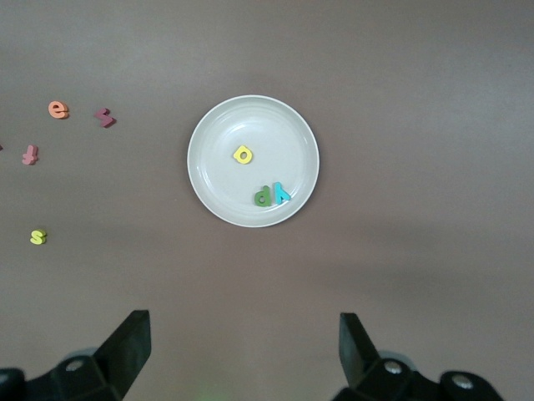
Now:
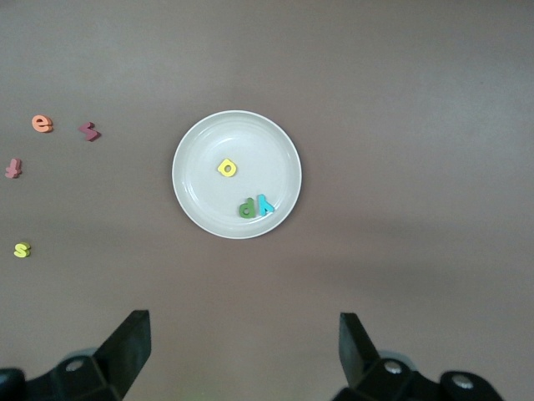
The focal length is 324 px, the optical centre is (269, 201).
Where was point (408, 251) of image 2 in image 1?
[428, 243]
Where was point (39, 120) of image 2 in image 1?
[55, 106]
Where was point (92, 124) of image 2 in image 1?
[107, 110]
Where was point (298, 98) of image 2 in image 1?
[316, 83]
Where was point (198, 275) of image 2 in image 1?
[213, 264]
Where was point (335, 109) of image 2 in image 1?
[355, 94]
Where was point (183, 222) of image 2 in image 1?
[198, 210]
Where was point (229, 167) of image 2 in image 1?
[244, 154]
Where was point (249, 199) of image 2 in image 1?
[265, 187]
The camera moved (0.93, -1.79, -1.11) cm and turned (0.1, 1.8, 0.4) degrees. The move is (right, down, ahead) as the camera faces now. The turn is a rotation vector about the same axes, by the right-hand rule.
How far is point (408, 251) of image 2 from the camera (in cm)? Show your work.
In image 1: (428, 243)
Lens distortion: small
Corrected for the turn = (428, 243) rotated by (-0.1, -1.8, -0.4) degrees = (416, 242)
Shift in y = 242 - 251 = -9 px, too small to triangulate
Depth ≈ 54.4 cm
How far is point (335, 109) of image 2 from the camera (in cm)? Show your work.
In image 1: (355, 94)
Lens distortion: small
Corrected for the turn = (355, 94) rotated by (-0.1, -1.8, -0.4) degrees = (343, 95)
Shift in y = 95 - 109 = -14 px
Pixels from centre = 95 - 201 = -106 px
Depth = (focal length × move down - pixels from centre × move ahead) / shift = (324 × (-1.79) - (-106) × (-1.11)) / (-14) = (-579.96 - 117.66) / (-14) = -697.62 / (-14) = 49.8 cm
